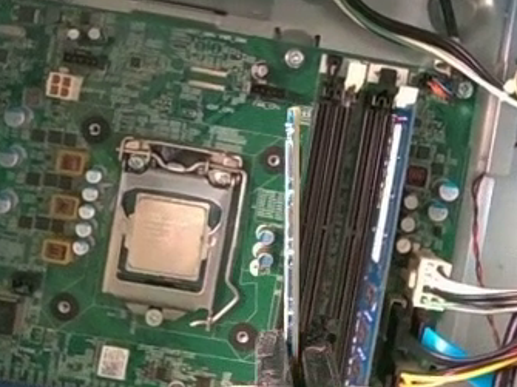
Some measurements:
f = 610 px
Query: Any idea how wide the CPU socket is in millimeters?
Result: 51
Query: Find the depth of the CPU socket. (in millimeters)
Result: 250
